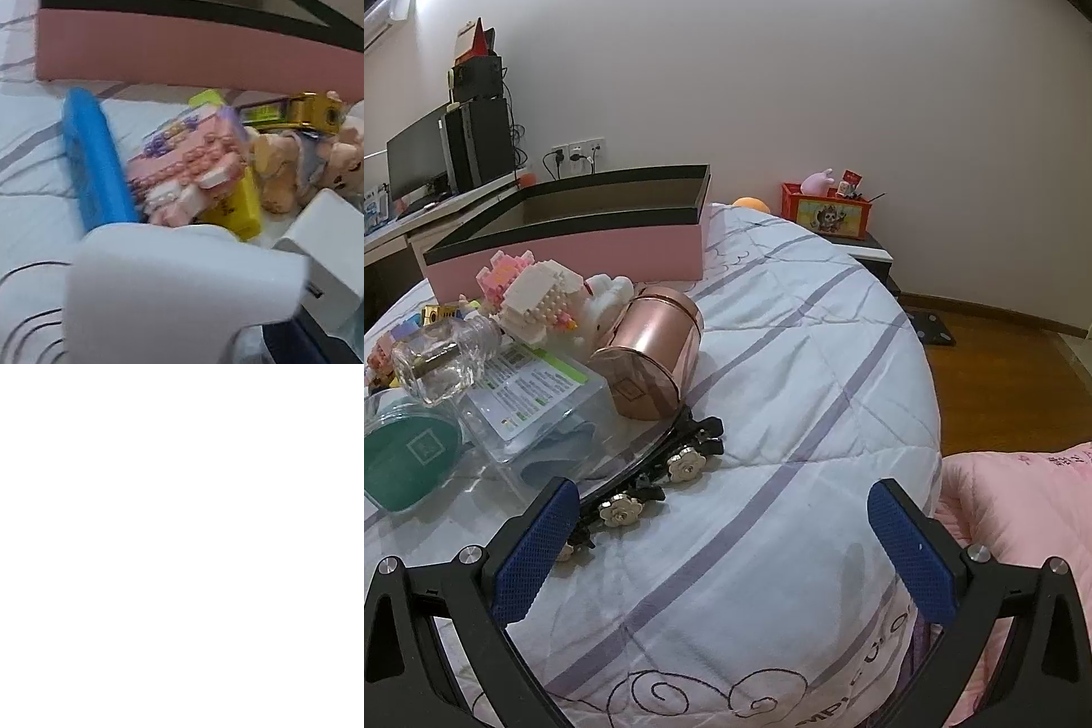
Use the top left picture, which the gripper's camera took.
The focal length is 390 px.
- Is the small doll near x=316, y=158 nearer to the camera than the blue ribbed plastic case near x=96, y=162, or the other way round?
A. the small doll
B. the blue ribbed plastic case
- B
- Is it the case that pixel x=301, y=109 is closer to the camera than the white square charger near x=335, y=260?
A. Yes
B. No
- B
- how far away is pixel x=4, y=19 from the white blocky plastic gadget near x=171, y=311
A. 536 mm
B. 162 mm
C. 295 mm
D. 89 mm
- C
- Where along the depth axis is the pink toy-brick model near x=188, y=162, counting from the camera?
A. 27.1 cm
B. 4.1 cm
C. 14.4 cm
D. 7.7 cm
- C
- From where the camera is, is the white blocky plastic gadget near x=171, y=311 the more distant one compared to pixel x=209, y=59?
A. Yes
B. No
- B
